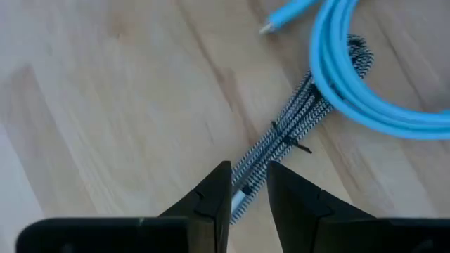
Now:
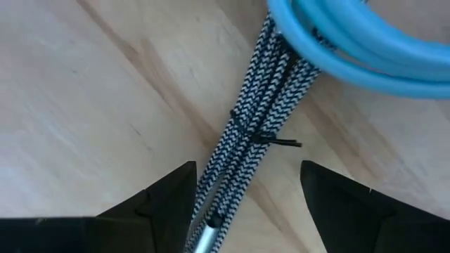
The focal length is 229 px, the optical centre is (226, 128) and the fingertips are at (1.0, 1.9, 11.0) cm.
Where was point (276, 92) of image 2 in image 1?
[303, 116]
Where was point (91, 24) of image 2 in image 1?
[202, 59]
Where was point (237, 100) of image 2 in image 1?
[278, 115]
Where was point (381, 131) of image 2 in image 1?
[364, 157]
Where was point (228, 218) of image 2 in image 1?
[254, 190]
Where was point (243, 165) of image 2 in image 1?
[273, 156]
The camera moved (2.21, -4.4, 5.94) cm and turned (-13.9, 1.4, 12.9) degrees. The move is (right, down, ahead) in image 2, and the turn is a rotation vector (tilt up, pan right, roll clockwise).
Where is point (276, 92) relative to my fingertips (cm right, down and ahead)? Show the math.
Match in image 1: (303, 116)
Lens distortion: small
Without the rotation = (303, 116) rotated by (13.9, -1.4, -12.9) degrees = (289, 42)
Shift in y = 42 - 92 = -50 px
Pixels from centre = 42 - 128 = -86 px
Depth = (focal length * move down - pixels from centre * move ahead) / shift = (229 * (-4.4) - (-86) * 5.94) / (-50) = (-1007.6 - (-510.84)) / (-50) = -496.76 / (-50) = 9.9 cm
Right of the camera = (x - centre x) * depth / focal length = (276 - 226) * 9.9 / 229 = 2.2 cm
Down from the camera = (y - centre y) * depth / focal length = (92 - 128) * 9.9 / 229 = -1.6 cm
Offset = (right, down, depth) - fingertips = (2.2, -1.6, 9.9) - (1.0, 1.9, 11.0) = (1.2, -3.5, -1.1) cm
Between the fingers? no
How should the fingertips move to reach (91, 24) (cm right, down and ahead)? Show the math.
Match in image 1: (202, 59)
Lens distortion: small
Without the rotation = (202, 59) rotated by (13.9, -1.4, -12.9) degrees = (170, 1)
Shift in x = 170 - 91 = 79 px
Pixels from centre = 170 - 226 = -56 px
Depth = (focal length * move right - pixels from centre * move ahead) / shift = (229 * 2.21 - (-56) * 5.94) / 79 = (506.09 - (-332.64)) / 79 = 838.73 / 79 = 10.6 cm
Right of the camera: about -6.4 cm
Down from the camera: about -4.9 cm
Offset = (right, down, depth) - fingertips = (-6.4, -4.9, 10.6) - (1.0, 1.9, 11.0) = (-7.4, -6.8, -0.4) cm
Between the fingers? no
